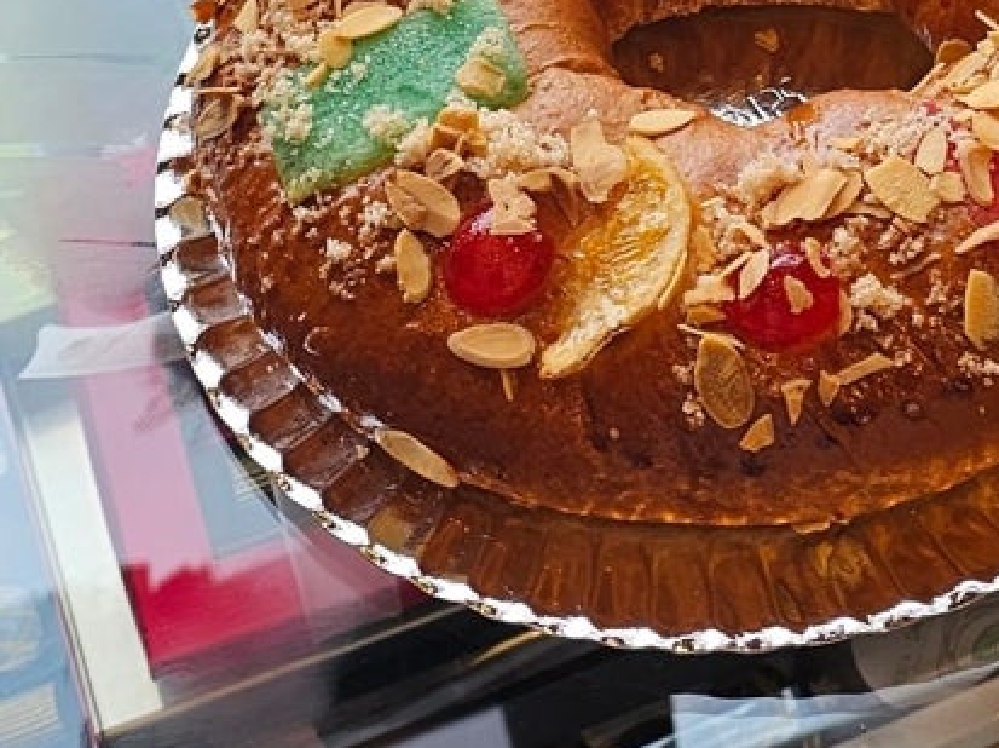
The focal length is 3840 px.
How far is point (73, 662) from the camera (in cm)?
94.2
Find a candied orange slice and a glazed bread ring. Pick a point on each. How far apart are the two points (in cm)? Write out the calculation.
Candied orange slice: pixel (620, 260), depth ≈ 94.1 cm
Glazed bread ring: pixel (850, 197), depth ≈ 94.3 cm
Difference across the image ≈ 5.8 cm
Depth difference = 94.3 - 94.1 = 0.2 cm
Distance = √(difference across the image² + depth difference²) = √(5.8² + 0.2²) = 5.8 cm
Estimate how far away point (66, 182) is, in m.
1.042
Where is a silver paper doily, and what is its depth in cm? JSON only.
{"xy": [784, 562], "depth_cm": 93.0}
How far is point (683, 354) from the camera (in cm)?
92.9
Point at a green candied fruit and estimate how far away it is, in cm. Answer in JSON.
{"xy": [390, 93], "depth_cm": 97.3}
